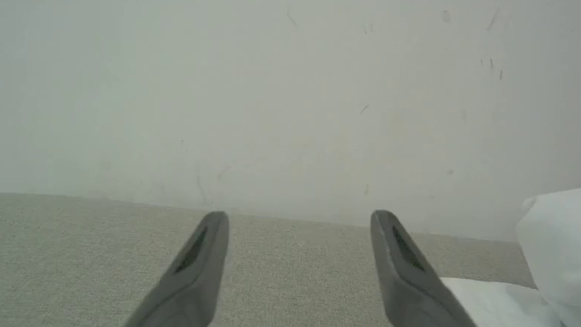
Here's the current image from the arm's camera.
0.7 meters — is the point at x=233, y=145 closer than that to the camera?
Yes.
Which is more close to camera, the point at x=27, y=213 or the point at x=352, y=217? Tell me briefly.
The closer one is the point at x=27, y=213.
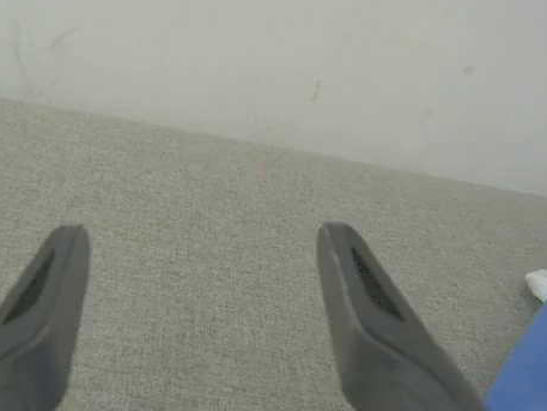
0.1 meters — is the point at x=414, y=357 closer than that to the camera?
Yes.
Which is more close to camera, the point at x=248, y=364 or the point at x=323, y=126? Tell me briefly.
The closer one is the point at x=248, y=364.
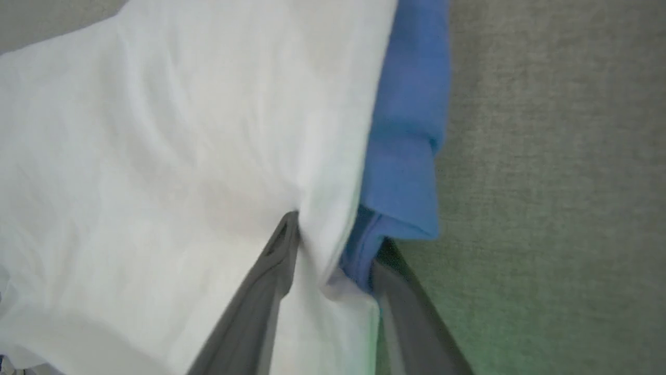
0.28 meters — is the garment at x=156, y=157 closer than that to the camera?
Yes.
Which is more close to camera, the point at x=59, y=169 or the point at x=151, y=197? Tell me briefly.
The closer one is the point at x=151, y=197.
